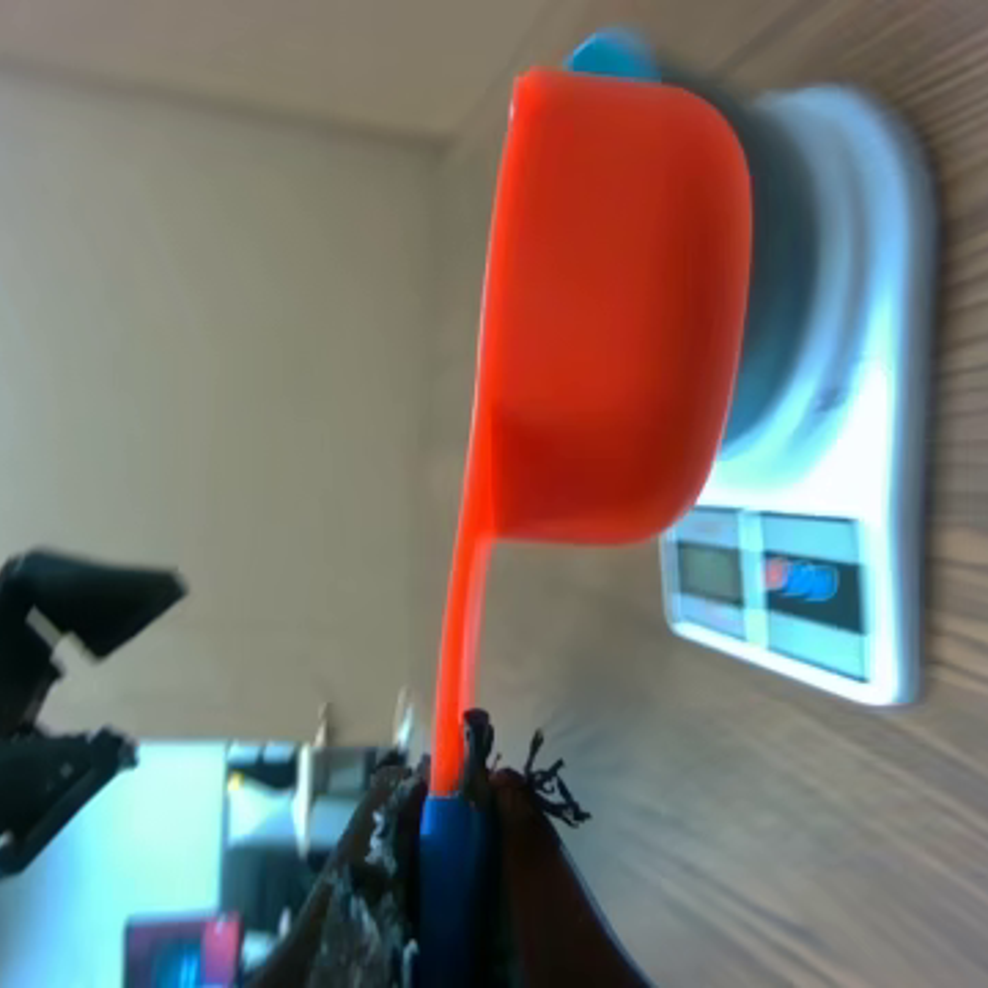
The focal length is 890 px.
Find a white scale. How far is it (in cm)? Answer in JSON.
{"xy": [794, 550], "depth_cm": 32.6}
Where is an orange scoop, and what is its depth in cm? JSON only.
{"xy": [616, 330], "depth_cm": 9.5}
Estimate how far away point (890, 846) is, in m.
0.298
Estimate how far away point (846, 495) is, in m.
0.297
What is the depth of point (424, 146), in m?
1.051
